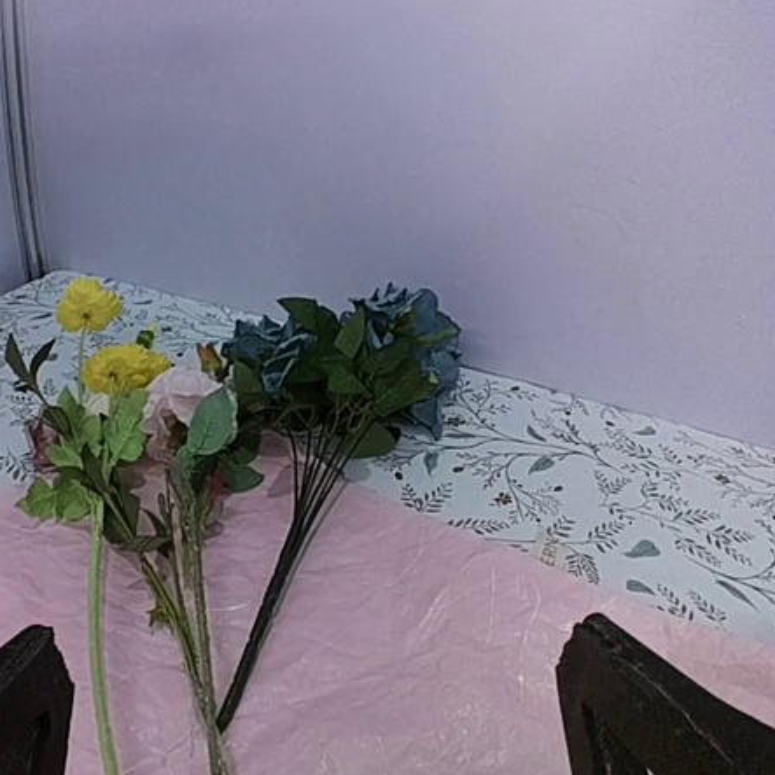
Laterally, the pink paper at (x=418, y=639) lies away from the gripper tips by 6.4 centimetres to the right.
The forward offset of the green leaf at (x=212, y=429) from the gripper's fingertips along the gripper's pointing direction is 29.7 centimetres.
From the hand's current position, the green leaf at (x=212, y=429) is to the left.
Measured along the approach axis, the fingertips are short of the pink paper by 15.2 centimetres.
